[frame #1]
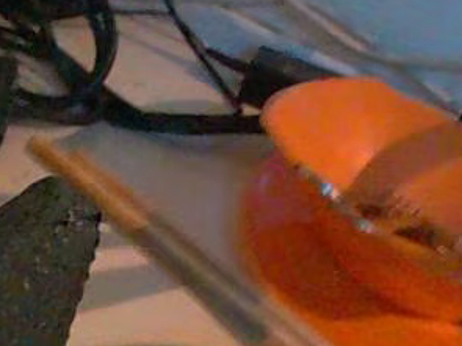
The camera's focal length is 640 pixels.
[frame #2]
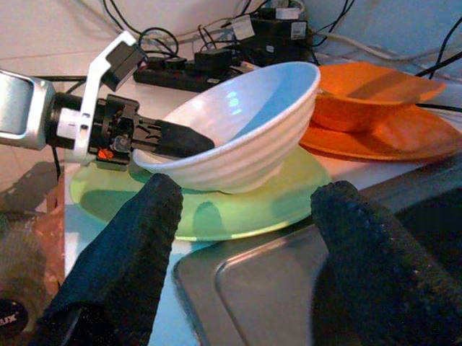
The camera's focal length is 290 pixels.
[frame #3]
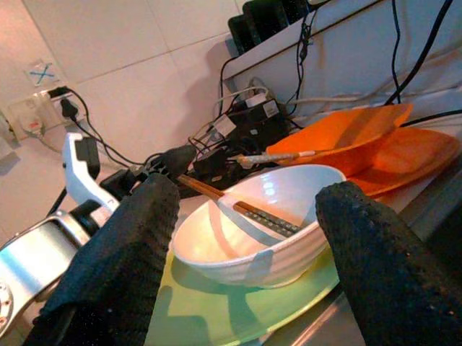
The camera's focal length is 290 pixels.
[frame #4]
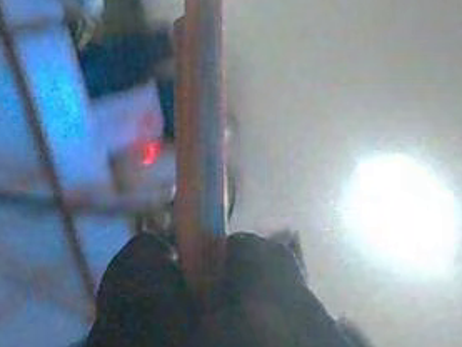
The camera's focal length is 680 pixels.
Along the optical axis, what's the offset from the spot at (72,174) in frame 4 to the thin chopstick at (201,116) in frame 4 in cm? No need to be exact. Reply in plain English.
Around -36 cm, I think.
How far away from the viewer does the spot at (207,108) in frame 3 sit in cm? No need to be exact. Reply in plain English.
It's roughly 88 cm from the lens.
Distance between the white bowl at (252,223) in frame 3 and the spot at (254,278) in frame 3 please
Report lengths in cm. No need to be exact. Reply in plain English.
Around 11 cm, point to point.
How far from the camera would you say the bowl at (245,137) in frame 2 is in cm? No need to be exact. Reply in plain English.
17 cm, roughly.
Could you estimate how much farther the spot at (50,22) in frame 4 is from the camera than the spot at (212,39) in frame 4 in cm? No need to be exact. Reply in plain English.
By about 32 cm.
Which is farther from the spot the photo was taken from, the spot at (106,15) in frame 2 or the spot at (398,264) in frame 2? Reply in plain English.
It's the spot at (106,15) in frame 2.
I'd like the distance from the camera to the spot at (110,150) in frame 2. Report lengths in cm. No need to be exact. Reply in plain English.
Estimated at 24 cm.
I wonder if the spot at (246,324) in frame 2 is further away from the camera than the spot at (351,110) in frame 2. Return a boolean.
false
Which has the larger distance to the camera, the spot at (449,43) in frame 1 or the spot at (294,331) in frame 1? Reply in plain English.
I'd go with the spot at (449,43) in frame 1.
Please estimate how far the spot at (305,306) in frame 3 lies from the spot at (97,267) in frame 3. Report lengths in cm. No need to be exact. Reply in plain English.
Approximately 18 cm.
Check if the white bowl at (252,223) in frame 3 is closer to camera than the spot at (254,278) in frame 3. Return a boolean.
false
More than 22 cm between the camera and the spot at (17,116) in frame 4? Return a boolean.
true
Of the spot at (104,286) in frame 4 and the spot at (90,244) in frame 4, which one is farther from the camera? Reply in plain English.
The spot at (90,244) in frame 4 is further away.
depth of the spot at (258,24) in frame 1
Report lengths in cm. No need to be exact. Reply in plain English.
Roughly 50 cm from the viewpoint.
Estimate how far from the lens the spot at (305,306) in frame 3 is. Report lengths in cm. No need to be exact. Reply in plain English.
I'd estimate 20 cm.
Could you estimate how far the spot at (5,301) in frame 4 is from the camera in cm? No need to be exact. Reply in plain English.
47 cm from the camera.
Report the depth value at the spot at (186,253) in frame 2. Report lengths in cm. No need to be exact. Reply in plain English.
I'd estimate 21 cm.
